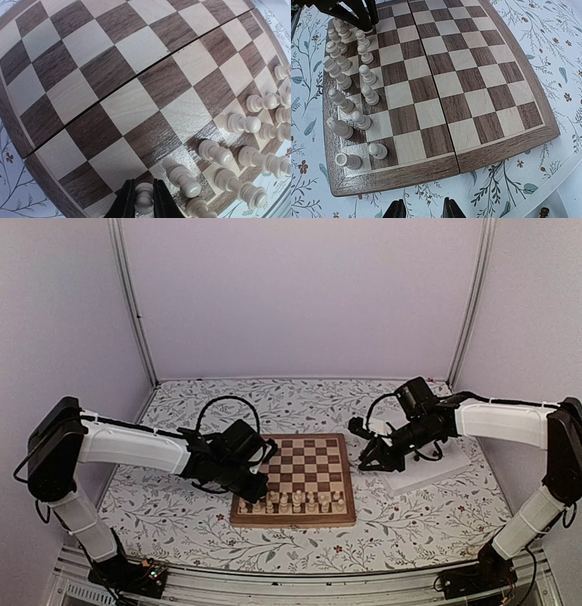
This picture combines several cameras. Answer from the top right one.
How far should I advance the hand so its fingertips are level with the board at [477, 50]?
6.8 inches
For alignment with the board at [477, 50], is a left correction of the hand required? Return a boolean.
False
